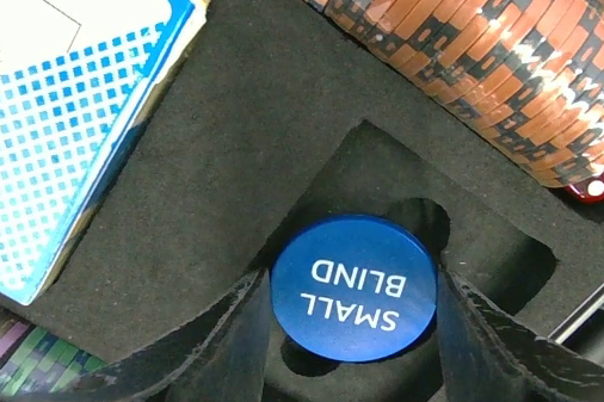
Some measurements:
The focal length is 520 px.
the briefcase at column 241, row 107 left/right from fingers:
2.6cm to the left.
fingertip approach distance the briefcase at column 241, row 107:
1.6cm.
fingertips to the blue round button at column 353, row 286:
0.4cm.
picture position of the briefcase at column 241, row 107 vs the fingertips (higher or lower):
Higher.
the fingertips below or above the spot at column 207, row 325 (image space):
Above.
